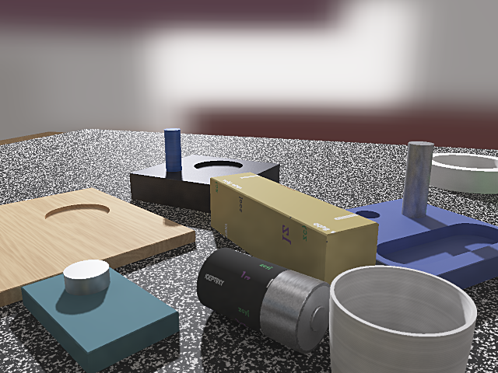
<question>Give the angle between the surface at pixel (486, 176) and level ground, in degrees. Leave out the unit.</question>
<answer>90</answer>
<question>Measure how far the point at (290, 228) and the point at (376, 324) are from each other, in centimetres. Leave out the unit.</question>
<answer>8</answer>
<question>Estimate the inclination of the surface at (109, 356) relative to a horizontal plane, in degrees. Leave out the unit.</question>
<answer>90</answer>
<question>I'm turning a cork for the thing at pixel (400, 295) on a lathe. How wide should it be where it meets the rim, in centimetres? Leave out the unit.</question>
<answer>5</answer>
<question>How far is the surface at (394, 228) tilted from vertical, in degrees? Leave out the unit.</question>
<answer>90</answer>
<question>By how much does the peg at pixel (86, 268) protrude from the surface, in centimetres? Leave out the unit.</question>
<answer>1</answer>
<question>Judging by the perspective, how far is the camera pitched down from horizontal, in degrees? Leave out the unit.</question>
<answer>15</answer>
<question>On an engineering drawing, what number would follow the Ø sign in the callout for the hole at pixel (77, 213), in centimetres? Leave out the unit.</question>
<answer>5</answer>
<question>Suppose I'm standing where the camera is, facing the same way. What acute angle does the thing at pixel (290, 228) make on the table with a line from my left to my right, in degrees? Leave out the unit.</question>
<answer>60</answer>
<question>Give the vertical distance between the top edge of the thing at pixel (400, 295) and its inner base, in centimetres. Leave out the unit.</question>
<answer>4</answer>
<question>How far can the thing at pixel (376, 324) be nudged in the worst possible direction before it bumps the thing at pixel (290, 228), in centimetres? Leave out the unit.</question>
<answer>4</answer>
